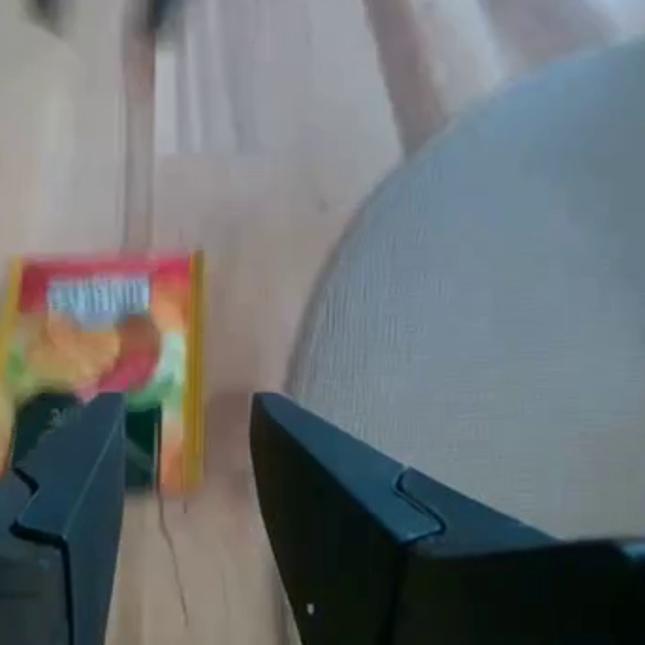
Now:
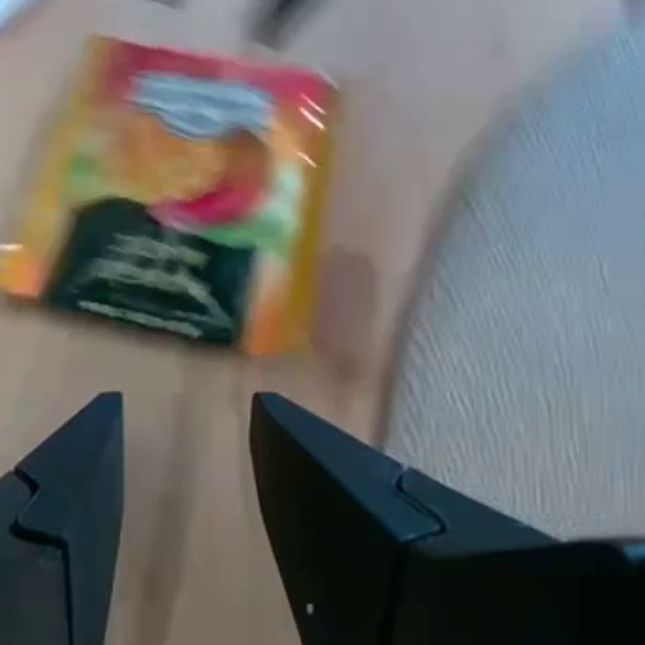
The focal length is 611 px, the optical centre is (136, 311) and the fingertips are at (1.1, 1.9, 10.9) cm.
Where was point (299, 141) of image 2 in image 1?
[176, 311]
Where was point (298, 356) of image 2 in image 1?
[199, 484]
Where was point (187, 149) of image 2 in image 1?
[94, 336]
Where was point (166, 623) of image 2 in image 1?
out of view
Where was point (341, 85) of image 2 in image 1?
[201, 258]
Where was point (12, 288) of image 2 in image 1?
out of view
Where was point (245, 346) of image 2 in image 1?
[160, 484]
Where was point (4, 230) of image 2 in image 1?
out of view
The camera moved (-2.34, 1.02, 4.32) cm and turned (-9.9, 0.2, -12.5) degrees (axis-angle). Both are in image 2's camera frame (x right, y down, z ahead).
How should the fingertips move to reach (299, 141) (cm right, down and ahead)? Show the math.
In image 1: (176, 311)
Lens distortion: small
Without the rotation = (176, 311) rotated by (9.9, -0.2, 12.5) degrees = (185, 214)
Shift in x = 185 − 299 = -114 px
Pixels from centre = 185 − 136 = 49 px
Depth = (focal length × move right − pixels from centre × move ahead) / shift = (611 × (-2.34) − 49 × 4.32) / (-114) = (-1429.74 − 211.68) / (-114) = -1641.42 / (-114) = 14.4 cm
Right of the camera = (x − centre x) × depth / focal length = (299 − 136) × 14.4 / 611 = 3.8 cm
Down from the camera = (y − centre y) × depth / focal length = (141 − 311) × 14.4 / 611 = -4.0 cm
From the fingertips = (right, down, depth) − fingertips = (3.8, -4.0, 14.4) − (1.1, 1.9, 10.9) = (2.7, -5.9, 3.5) cm
If I closed now, would that point be between the fingertips? no
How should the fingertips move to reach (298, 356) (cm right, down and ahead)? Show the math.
In image 1: (199, 484)
Lens distortion: small
Without the rotation = (199, 484) rotated by (9.9, -0.2, 12.5) degrees = (168, 384)
Shift in x = 168 − 298 = -130 px
Pixels from centre = 168 − 136 = 32 px
Depth = (focal length × move right − pixels from centre × move ahead) / shift = (611 × (-2.34) − 32 × 4.32) / (-130) = (-1429.74 − 138.24) / (-130) = -1567.98 / (-130) = 12.1 cm
Right of the camera = (x − centre x) × depth / focal length = (298 − 136) × 12.1 / 611 = 3.2 cm
Down from the camera = (y − centre y) × depth / focal length = (356 − 311) × 12.1 / 611 = 0.9 cm
From the fingertips = (right, down, depth) − fingertips = (3.2, 0.9, 12.1) − (1.1, 1.9, 10.9) = (2.1, -1.0, 1.2) cm
If I closed now, would that point be between the fingertips? maybe
